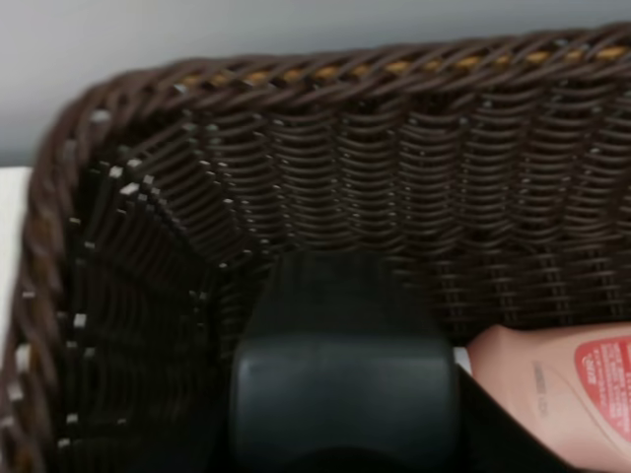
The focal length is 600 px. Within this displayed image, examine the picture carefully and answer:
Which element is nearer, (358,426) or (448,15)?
(358,426)

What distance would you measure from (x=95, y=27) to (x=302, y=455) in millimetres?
229

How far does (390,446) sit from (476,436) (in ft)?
0.043

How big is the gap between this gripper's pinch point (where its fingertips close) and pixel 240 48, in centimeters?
17.7

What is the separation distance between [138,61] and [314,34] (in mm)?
75

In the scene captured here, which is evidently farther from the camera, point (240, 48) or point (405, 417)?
point (240, 48)

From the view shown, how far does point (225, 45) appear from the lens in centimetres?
25.6

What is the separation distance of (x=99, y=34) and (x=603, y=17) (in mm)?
214

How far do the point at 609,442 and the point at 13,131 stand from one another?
247 millimetres

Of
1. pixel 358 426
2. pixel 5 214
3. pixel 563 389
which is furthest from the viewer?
pixel 5 214

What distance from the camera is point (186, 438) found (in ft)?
0.300

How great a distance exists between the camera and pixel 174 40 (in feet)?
0.842

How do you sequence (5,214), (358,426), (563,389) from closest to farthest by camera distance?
(358,426)
(563,389)
(5,214)

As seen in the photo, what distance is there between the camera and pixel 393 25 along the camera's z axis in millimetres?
257

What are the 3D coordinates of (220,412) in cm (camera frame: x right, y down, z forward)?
(-1.6, 2.8, 9.8)

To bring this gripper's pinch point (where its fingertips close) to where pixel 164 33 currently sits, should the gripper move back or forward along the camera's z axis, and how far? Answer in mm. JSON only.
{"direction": "forward", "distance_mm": 133}

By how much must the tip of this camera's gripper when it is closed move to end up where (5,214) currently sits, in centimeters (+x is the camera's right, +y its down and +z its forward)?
(-12.4, -4.0, 10.8)

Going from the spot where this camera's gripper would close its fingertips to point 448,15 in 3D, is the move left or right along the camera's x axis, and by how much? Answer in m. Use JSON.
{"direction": "right", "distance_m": 0.051}

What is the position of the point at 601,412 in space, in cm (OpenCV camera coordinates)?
(7.6, 4.7, 16.4)

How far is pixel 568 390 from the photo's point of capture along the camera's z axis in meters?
0.166

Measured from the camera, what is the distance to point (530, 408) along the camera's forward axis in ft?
0.542

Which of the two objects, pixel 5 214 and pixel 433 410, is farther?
pixel 5 214

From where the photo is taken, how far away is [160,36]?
0.257 meters

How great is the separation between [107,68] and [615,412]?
228 mm

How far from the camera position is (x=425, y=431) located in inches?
3.50

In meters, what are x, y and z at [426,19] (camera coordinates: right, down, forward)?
(0.045, -0.094, 0.257)

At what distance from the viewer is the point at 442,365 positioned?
3.56 inches
